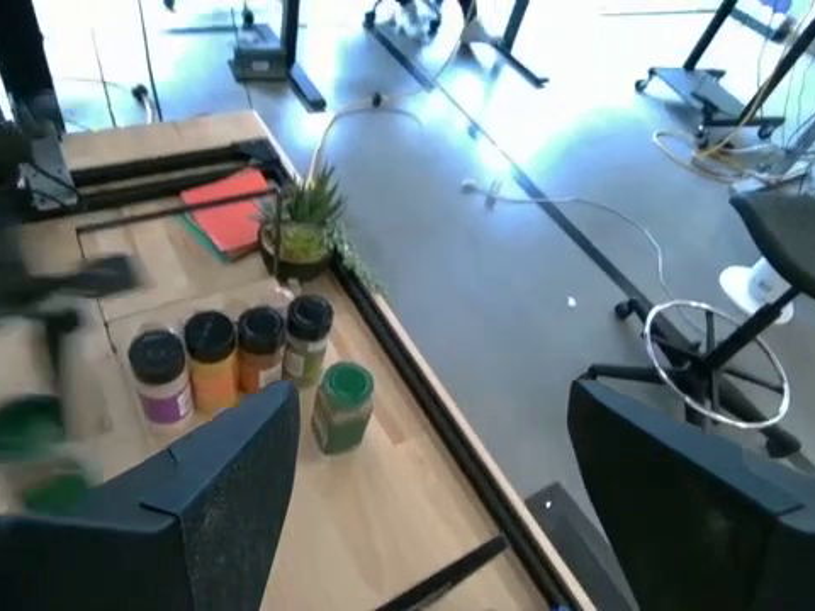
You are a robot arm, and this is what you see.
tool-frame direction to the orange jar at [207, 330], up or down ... Down.
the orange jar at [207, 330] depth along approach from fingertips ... 35.1 cm.
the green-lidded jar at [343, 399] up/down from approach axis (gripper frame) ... 18.6 cm down.
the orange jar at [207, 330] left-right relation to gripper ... Left.
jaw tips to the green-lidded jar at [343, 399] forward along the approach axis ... 32.0 cm.
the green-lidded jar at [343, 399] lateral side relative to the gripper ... Left.
